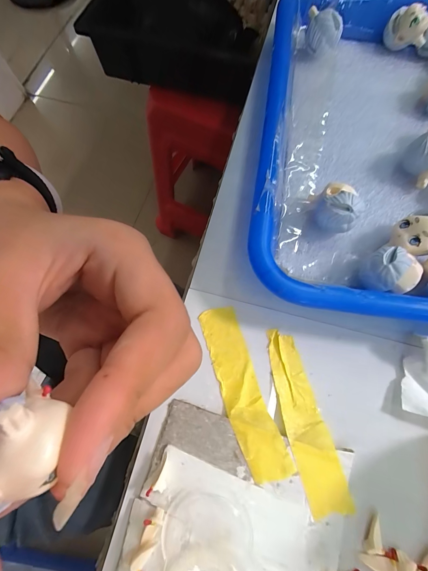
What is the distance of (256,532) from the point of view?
0.112m

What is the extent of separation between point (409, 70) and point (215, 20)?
51.4 cm

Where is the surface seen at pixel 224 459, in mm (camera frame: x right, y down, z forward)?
(5, 82, 122)

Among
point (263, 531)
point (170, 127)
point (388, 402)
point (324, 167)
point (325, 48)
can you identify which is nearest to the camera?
point (263, 531)

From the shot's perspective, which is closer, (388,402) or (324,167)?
(388,402)

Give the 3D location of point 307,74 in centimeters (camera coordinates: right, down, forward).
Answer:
(7.0, -15.7, 19.2)

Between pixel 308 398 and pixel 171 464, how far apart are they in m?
0.074

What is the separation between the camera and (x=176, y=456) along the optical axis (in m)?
0.121

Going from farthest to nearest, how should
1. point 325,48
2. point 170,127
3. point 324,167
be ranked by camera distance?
point 170,127
point 325,48
point 324,167

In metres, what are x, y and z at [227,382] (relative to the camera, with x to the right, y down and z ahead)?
(0.007, 0.051, 0.135)

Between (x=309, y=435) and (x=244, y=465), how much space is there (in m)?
0.034

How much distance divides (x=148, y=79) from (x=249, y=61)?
22.3 cm

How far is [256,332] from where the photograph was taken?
143 mm

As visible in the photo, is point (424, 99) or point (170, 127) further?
point (170, 127)

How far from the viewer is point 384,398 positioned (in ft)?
0.440

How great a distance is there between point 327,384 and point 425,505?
2.57 inches

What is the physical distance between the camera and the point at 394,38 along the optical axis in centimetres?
19.1

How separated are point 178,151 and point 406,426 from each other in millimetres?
675

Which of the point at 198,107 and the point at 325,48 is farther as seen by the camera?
the point at 198,107

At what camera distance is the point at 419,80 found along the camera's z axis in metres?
0.191

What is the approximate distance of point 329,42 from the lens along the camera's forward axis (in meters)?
0.186

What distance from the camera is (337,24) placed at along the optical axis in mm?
177

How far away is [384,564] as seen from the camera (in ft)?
0.365
